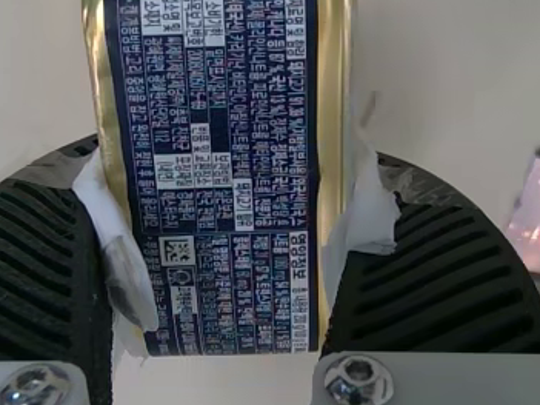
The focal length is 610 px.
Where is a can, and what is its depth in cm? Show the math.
Position in the image: (223, 90)
Opposite edges: (100, 156), (349, 138)
Size in pixels = sqrt((349 - 100)**2 + (156 - 138)**2) = 250 px
Real size ~ 4.3 cm
Depth = focal length * real size / size in pixels = 610 * 4.3 / 250 = 10.5 cm
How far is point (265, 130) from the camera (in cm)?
10.3
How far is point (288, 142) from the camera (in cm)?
10.3
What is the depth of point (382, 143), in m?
0.214
